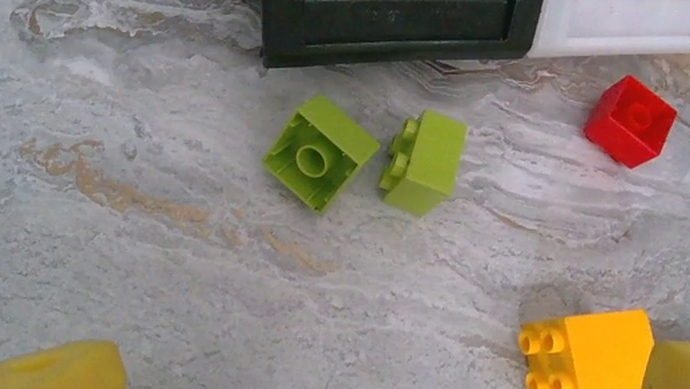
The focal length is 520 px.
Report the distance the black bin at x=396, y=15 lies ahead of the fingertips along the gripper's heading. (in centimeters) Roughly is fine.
15
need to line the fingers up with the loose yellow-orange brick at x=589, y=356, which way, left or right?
right
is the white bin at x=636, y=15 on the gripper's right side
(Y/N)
Y
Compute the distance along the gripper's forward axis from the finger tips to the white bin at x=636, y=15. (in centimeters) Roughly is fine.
19
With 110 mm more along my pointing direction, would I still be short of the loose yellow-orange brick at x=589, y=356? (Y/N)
N
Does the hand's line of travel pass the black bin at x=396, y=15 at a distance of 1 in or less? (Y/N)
N
